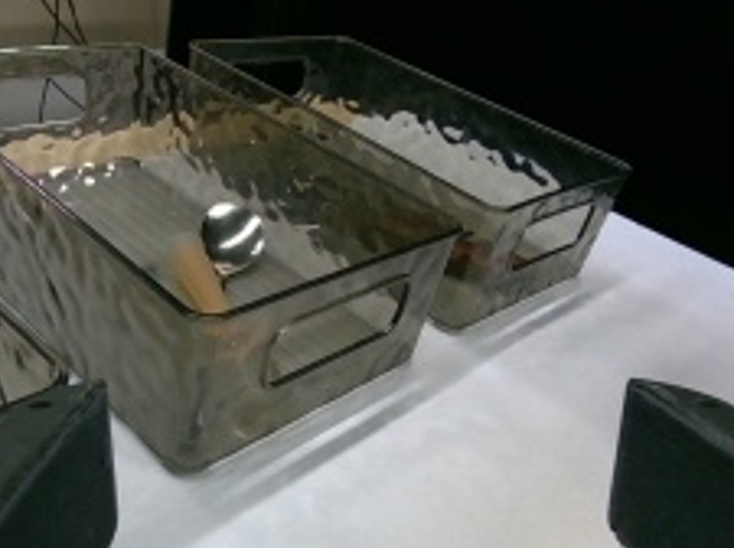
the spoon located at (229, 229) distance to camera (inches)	15
